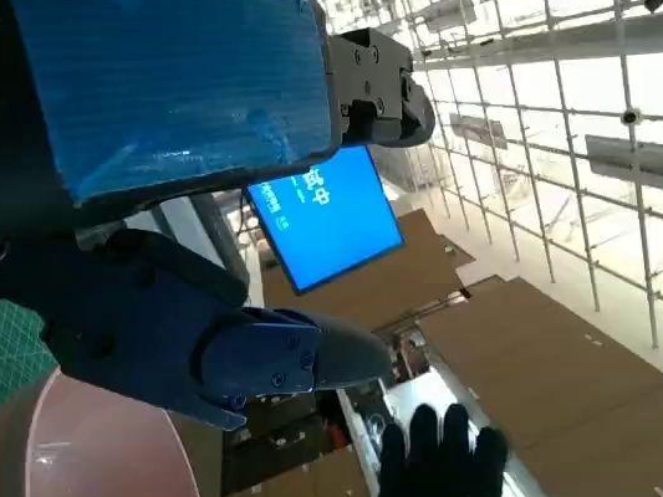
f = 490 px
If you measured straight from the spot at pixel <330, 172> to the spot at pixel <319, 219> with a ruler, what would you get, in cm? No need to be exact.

approx 13 cm

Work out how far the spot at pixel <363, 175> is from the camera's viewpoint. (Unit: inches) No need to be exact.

Roughly 52 in from the viewpoint.

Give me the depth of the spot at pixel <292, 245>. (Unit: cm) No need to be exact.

It's about 132 cm away.

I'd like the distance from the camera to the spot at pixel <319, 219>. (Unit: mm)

Maybe 1314 mm.

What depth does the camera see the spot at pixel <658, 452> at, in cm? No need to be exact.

Depth: 188 cm.

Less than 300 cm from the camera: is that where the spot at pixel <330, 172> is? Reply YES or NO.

YES

